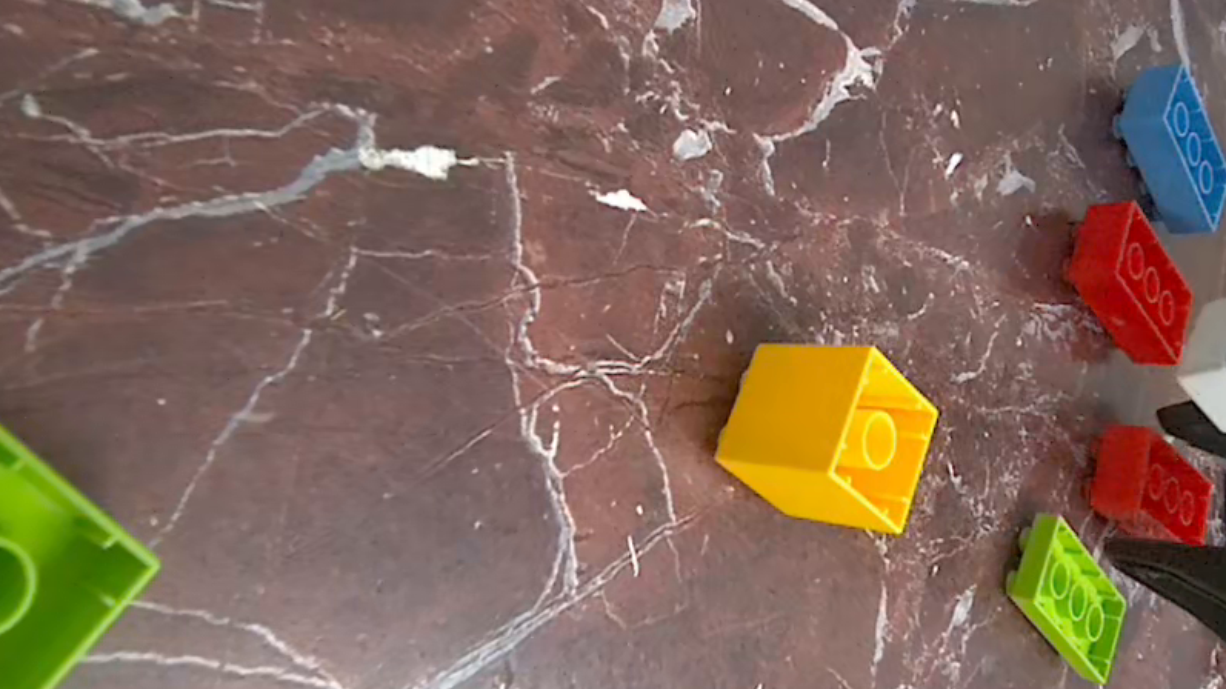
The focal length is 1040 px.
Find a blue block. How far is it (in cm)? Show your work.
Pixel: (1163, 122)
Opposite edges: (1143, 75), (1205, 231)
Apparent size = sqrt((1205 - 1143)^2 + (231 - 75)^2) = 168 px
Physical size: about 7.0 cm
Depth = focal length * physical size / apparent size = 1040 * 7.0 / 168 = 43.3 cm
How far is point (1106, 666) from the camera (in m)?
0.394
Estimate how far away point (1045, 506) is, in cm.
38.8
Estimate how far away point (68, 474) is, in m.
0.167
